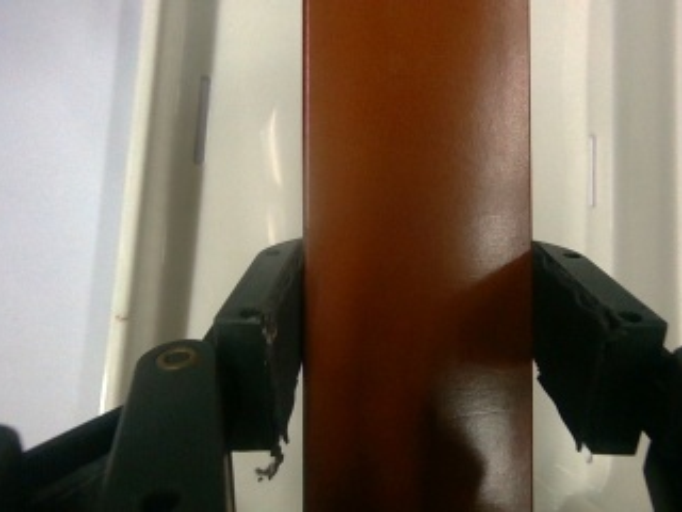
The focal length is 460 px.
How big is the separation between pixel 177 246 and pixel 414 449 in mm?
123

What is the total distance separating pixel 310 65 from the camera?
84 millimetres

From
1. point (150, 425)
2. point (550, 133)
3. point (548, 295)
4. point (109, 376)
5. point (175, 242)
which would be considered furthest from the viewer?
point (550, 133)

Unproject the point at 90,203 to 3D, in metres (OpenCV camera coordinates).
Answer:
(-0.090, -0.019, 0.173)

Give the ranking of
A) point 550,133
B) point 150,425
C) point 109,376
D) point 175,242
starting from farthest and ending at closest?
point 550,133
point 175,242
point 109,376
point 150,425

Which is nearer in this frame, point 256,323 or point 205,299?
point 256,323

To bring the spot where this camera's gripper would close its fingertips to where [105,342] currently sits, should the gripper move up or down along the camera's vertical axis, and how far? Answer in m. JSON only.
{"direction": "down", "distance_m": 0.025}

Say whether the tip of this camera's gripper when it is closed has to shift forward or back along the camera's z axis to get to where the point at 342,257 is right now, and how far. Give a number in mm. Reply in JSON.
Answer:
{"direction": "back", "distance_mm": 29}

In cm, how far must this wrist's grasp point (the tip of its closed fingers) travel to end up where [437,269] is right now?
2.9

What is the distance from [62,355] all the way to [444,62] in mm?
161

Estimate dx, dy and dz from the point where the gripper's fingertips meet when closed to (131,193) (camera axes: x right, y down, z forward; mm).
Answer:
(-77, -25, 28)

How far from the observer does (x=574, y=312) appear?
74 millimetres

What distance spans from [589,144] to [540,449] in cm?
14.1

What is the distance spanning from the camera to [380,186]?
83 millimetres

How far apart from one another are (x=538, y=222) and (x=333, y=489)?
160mm

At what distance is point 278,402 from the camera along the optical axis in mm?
73

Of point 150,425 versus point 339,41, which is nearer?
point 150,425

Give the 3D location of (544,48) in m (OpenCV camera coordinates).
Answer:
(0.095, -0.097, 0.209)

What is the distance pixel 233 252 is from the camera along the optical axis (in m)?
0.180

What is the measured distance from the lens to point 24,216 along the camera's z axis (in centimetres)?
16.9

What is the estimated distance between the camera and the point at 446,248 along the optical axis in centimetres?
8.3

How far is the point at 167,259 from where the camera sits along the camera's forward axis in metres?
0.171

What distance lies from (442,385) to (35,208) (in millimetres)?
159

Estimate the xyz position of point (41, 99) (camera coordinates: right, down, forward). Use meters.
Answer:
(-0.107, -0.056, 0.172)

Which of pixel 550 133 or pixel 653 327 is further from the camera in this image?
pixel 550 133

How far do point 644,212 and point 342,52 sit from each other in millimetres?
168

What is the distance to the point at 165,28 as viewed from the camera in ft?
0.520
